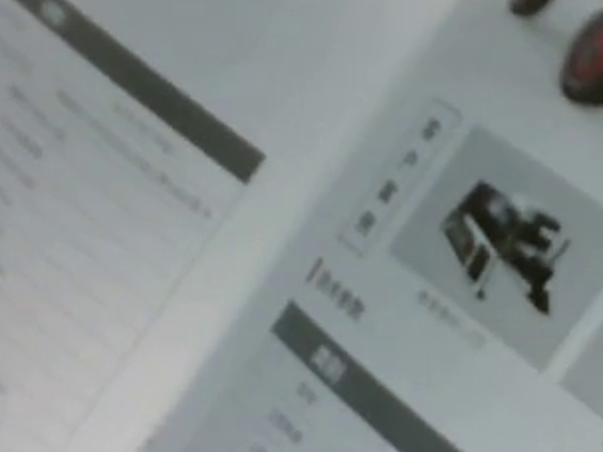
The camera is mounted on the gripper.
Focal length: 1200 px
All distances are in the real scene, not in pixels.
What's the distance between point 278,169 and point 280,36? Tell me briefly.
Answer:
Roughly 3.1 centimeters in a straight line.
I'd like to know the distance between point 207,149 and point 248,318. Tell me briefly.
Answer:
Somewhere around 4.1 centimeters.
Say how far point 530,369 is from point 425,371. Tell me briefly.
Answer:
Around 2.3 centimeters, point to point.
